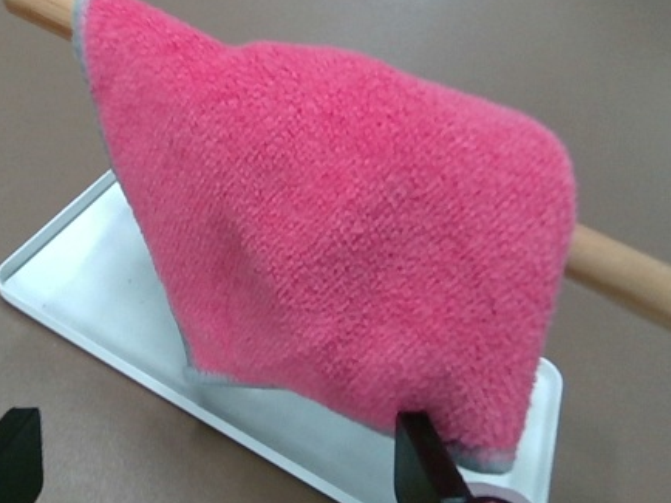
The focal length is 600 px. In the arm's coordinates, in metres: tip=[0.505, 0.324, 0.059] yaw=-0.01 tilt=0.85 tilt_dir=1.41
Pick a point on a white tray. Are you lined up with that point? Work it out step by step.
White tray: at (84, 276)
Where the gripper would land if it went straight down: (199, 501)
Offset right in the image ≈ -0.059 m
Offset up in the image ≈ 0.094 m
Image right, in the arm's axes = (cos(yaw), sin(yaw)) = (cos(-0.01), sin(-0.01)) = (1.000, -0.010)
Image up, in the arm's axes = (-sin(yaw), cos(yaw)) = (0.010, 1.000)
Move = offset right * image right + offset up * image up = -0.059 * (1.000, -0.010) + 0.094 * (0.010, 1.000) = (-0.058, 0.095) m
New position = tip + move = (0.505, 0.324) + (-0.058, 0.095) = (0.447, 0.419) m
Length of the move = sqrt((-0.058)^2 + 0.095^2) = 0.111 m
Lined up (within 0.02 m)? 0.111 >= 0.02, so no
